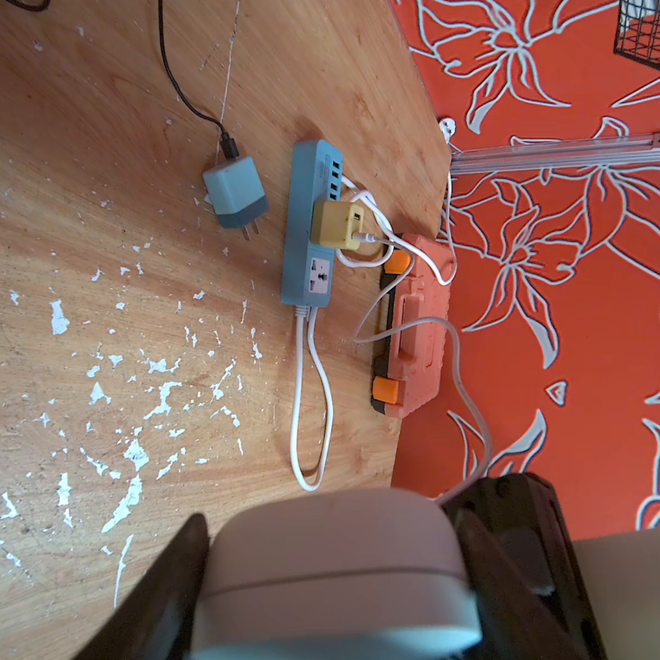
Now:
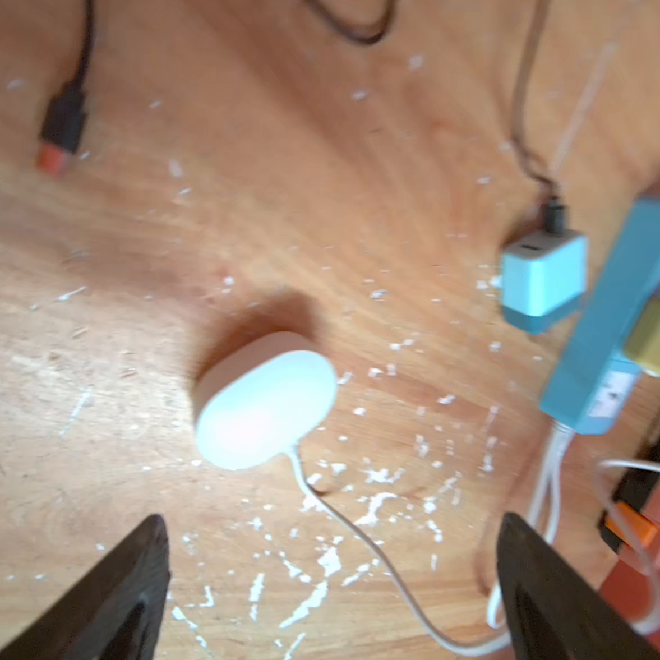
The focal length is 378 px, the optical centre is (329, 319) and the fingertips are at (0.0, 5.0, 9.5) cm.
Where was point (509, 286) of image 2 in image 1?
[214, 198]
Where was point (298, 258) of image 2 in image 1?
[18, 170]
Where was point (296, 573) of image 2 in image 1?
[104, 470]
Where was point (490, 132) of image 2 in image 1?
[161, 87]
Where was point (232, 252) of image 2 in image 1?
out of view
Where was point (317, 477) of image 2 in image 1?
[96, 369]
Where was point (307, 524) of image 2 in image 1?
[100, 417]
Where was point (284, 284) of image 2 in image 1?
[9, 190]
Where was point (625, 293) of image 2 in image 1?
[303, 203]
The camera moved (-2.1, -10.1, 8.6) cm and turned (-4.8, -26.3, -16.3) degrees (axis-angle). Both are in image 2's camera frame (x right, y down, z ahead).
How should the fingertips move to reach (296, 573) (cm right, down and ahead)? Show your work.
Same point in image 1: (104, 470)
Lens distortion: small
With the camera's turn undone = (104, 470) rotated by (4.8, 26.3, 16.3) degrees = (278, 380)
Disparity in y = 380 - 573 = -193 px
Pixels from centre = 380 - 319 = 61 px
Depth = (focal length · move down - pixels from centre · move ahead) / disparity = (378 · (-10.1) - 61 · 8.6) / (-193) = (-3817.8 - 524.6) / (-193) = -4342.4 / (-193) = 22.5 cm
Right of the camera ≈ -2.0 cm
Down from the camera ≈ 14.2 cm
From the fingertips = (right, down, depth) - fingertips = (-2.0, 14.2, 22.5) - (0.0, 5.0, 9.5) = (-2.0, 9.2, 13.0) cm
Between the fingers? no
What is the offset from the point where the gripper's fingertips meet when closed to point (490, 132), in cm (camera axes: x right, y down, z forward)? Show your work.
Same point in image 1: (161, 87)
Lens distortion: small, but non-square pixels can throw off triangulation
Estimated depth ≈ 18.1 cm
Right of the camera ≈ 7.7 cm
Down from the camera ≈ -8.4 cm
From the fingertips = (right, down, depth) - fingertips = (7.7, -8.4, 18.1) - (0.0, 5.0, 9.5) = (7.7, -13.4, 8.6) cm
Between the fingers? no
